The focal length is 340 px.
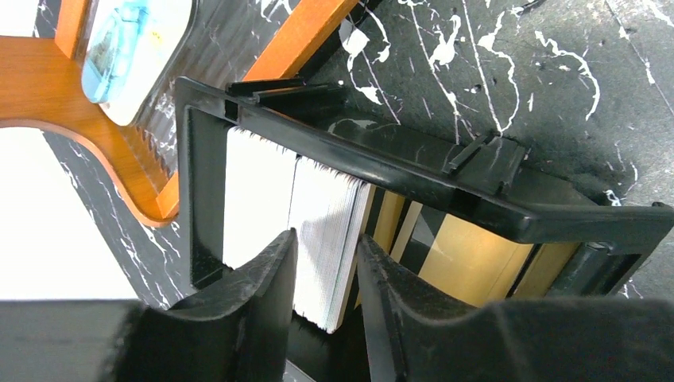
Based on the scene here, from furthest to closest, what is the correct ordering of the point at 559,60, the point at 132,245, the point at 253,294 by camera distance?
the point at 132,245 → the point at 559,60 → the point at 253,294

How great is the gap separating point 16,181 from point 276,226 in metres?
0.455

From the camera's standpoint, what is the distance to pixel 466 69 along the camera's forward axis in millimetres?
152

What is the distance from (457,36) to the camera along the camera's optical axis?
14.9 centimetres

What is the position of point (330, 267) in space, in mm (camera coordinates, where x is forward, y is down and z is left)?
(154, 33, 0)

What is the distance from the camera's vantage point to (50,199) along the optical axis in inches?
17.42

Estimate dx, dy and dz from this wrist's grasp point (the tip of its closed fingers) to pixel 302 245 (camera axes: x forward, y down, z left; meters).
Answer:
(0.008, 0.006, 0.011)

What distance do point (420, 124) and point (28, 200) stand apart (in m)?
0.497

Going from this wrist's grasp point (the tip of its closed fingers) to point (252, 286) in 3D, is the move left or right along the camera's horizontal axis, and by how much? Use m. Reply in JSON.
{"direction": "left", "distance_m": 0.017}

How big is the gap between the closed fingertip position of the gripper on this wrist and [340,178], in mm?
30

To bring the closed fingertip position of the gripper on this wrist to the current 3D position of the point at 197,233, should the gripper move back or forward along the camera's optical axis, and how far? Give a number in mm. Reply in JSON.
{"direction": "forward", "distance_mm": 22}

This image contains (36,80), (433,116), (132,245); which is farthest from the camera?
(132,245)

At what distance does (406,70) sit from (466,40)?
0.029 m

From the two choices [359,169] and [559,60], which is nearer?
[359,169]

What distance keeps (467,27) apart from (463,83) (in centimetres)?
2.3

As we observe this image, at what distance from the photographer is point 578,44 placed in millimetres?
128

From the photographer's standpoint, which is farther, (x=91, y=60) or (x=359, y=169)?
(x=91, y=60)

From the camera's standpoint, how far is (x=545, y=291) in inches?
5.05

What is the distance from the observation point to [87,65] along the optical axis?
0.254 metres

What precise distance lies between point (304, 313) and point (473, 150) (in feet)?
0.365

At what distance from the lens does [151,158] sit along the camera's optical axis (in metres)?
0.301

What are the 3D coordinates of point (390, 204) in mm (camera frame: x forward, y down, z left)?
(148, 5, -26)

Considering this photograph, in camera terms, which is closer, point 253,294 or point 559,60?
point 253,294

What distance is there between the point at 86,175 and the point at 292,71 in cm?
35.8

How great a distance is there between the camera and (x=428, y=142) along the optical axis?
15.4cm

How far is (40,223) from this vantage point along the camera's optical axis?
0.426 m

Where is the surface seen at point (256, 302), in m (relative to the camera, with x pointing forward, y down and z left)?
(0.073, 0.023, 0.016)
